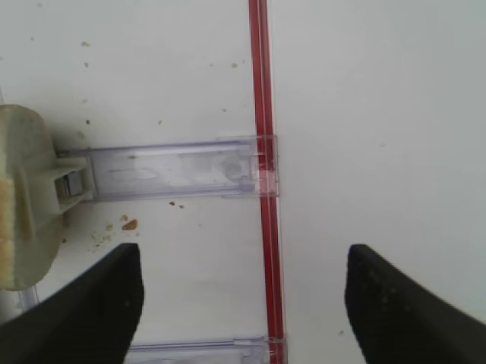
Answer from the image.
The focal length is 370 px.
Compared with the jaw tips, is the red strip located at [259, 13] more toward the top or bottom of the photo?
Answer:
top
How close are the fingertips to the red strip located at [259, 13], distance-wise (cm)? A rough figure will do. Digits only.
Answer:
15
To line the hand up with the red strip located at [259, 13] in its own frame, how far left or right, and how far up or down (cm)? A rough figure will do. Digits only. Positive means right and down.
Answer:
1, -8
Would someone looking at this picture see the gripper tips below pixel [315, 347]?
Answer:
no
